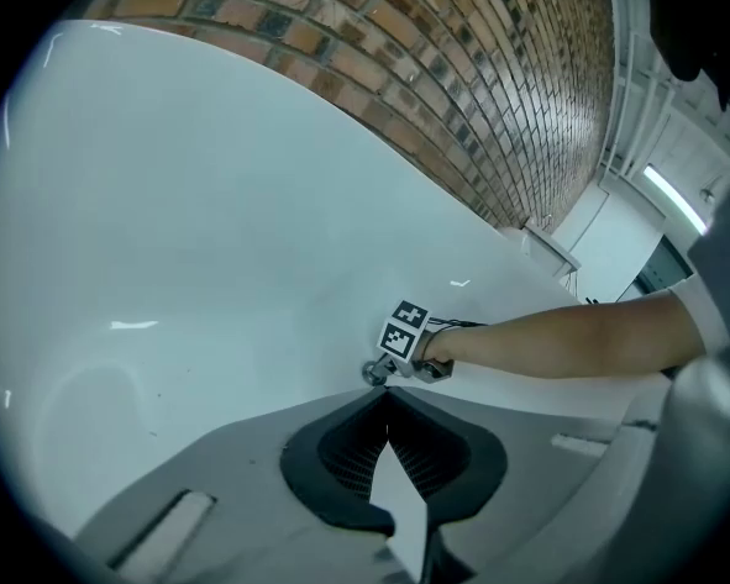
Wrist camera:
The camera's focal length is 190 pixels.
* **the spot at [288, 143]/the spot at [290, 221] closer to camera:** the spot at [288, 143]
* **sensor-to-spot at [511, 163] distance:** 0.533m
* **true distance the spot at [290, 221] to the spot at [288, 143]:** 0.130m
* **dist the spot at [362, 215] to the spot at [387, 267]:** 0.158m
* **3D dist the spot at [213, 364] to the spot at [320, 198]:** 0.355m
